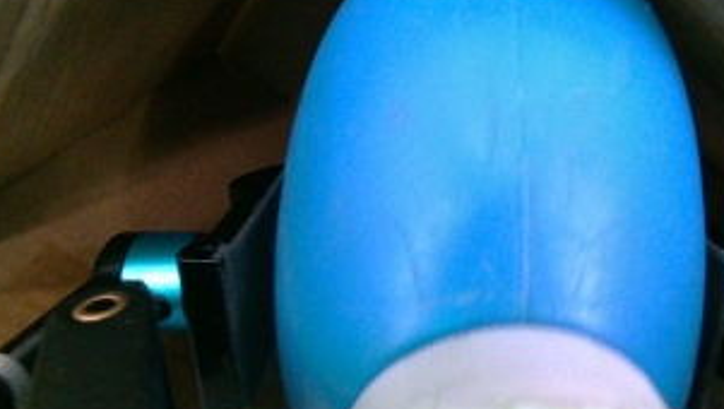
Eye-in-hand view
[request] Along the viewing direction, how far away is point (119, 90)?
[reply] 12.3 cm or so.
[request] For point (152, 200) and the blue bulb located at (489, 159), whose distance to the camera is larger?
[reply] It's point (152, 200).
[request] Does the gap between the lens and point (1, 27) exceed 10 cm?
[reply] Nope
